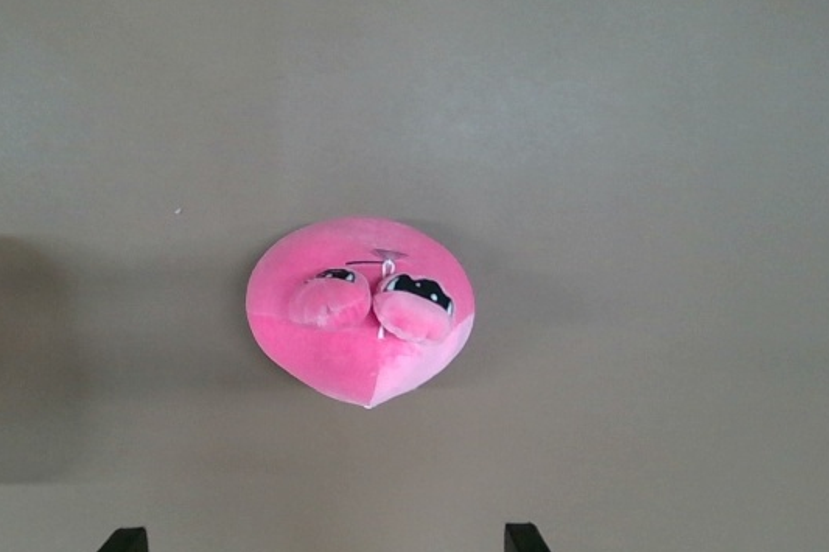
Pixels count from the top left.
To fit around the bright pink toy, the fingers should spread 7 in.
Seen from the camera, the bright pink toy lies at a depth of 15 in.
